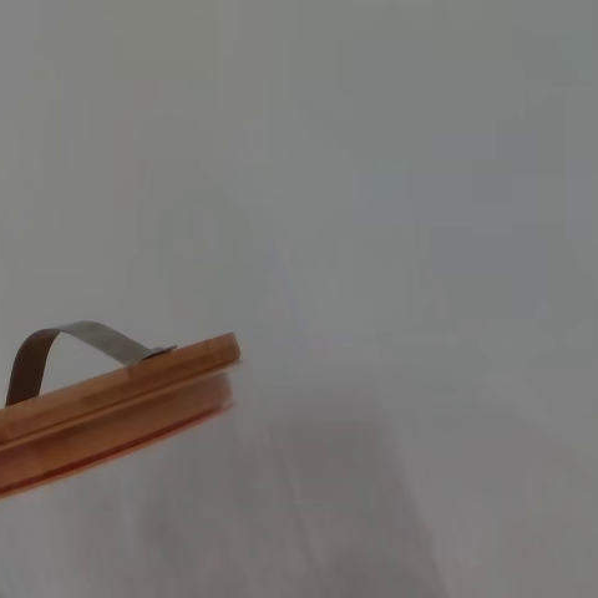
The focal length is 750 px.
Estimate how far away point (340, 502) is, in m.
0.455
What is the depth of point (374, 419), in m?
0.442
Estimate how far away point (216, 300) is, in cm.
47.8
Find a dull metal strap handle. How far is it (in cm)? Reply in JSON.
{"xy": [24, 379], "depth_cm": 36.1}
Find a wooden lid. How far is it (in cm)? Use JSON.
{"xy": [41, 439], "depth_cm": 28.5}
